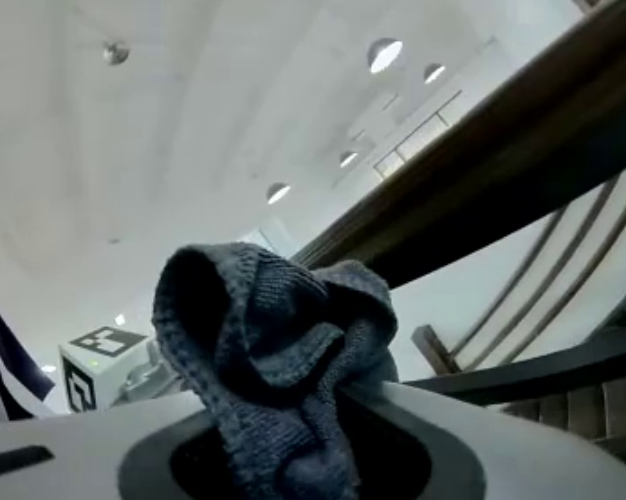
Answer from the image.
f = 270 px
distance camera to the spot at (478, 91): 5113 mm
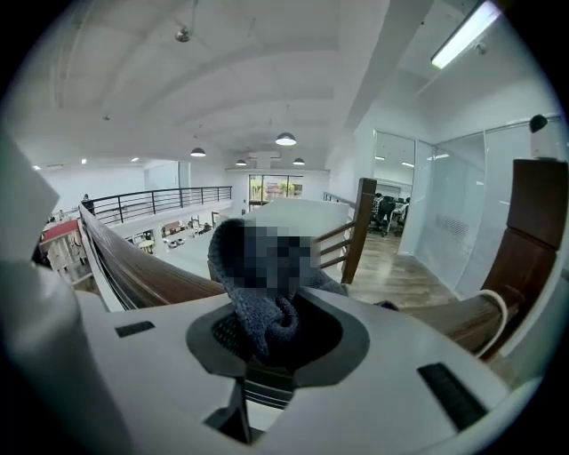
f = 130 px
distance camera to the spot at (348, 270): 1454 mm
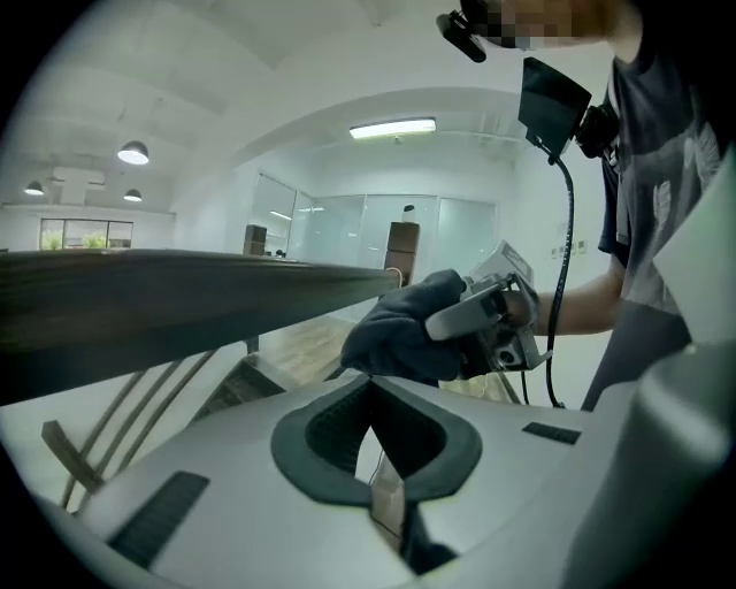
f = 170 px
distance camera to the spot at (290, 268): 174 mm
